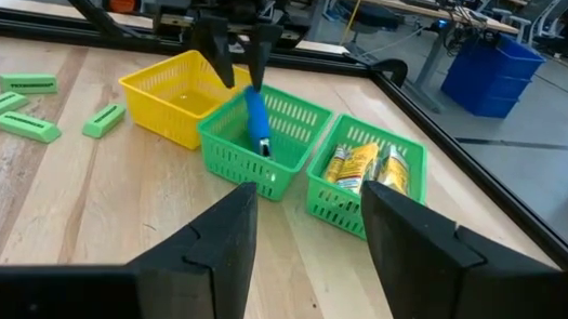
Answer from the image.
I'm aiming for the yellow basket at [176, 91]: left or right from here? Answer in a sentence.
To center on the yellow basket at [176, 91], the arm must translate left.
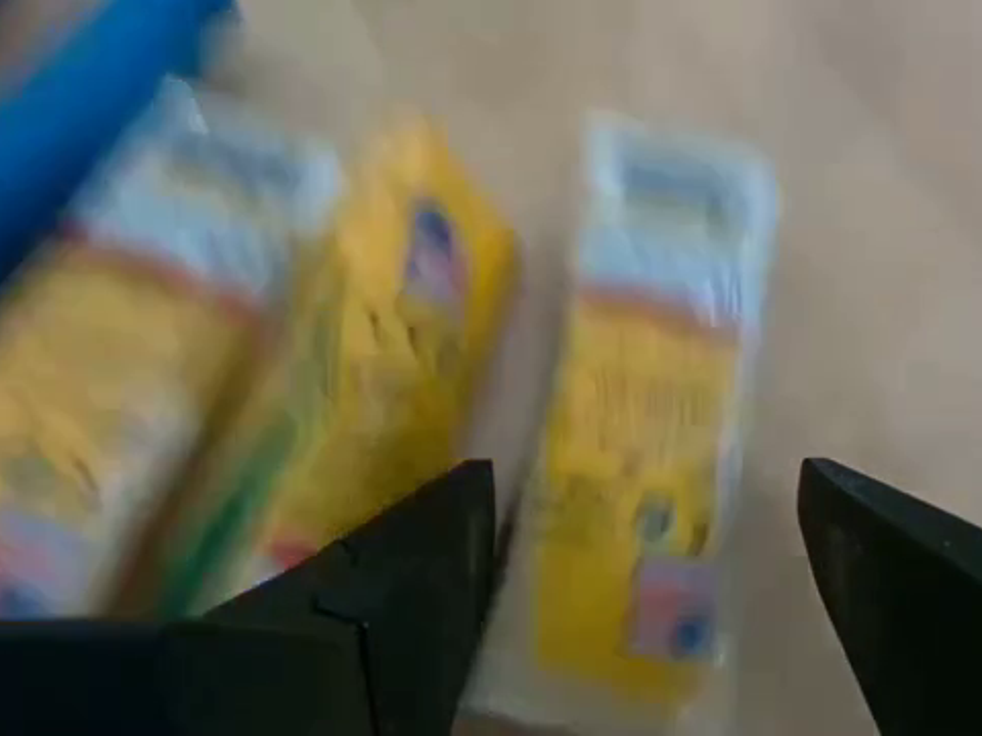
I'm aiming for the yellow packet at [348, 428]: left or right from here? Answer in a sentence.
To center on the yellow packet at [348, 428], the arm must translate left.
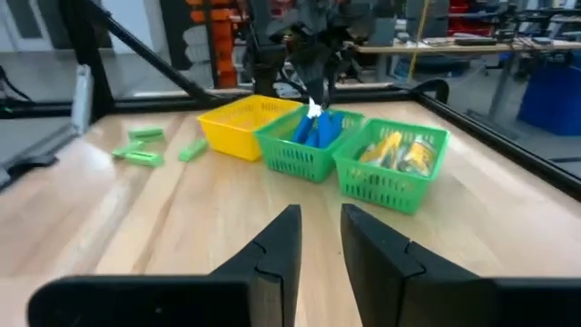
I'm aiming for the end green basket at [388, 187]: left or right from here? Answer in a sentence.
To center on the end green basket at [388, 187], the arm must translate right.
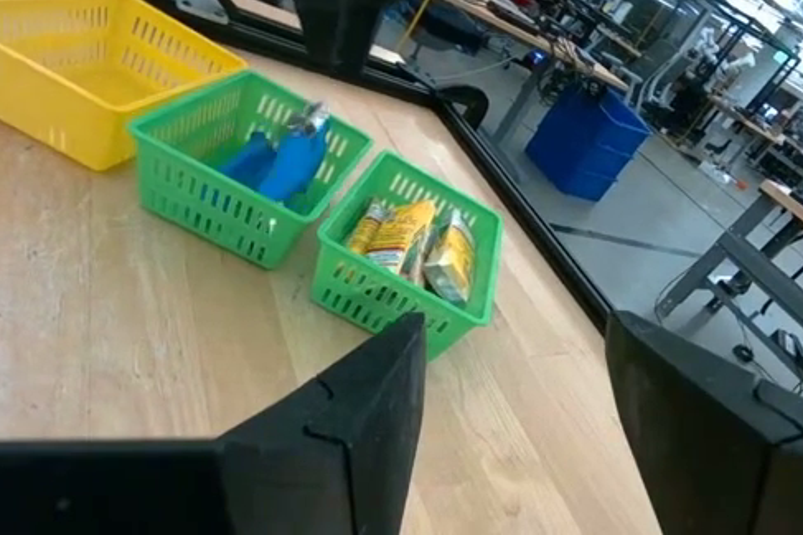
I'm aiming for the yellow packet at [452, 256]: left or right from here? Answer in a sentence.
To center on the yellow packet at [452, 256], the arm must translate left.
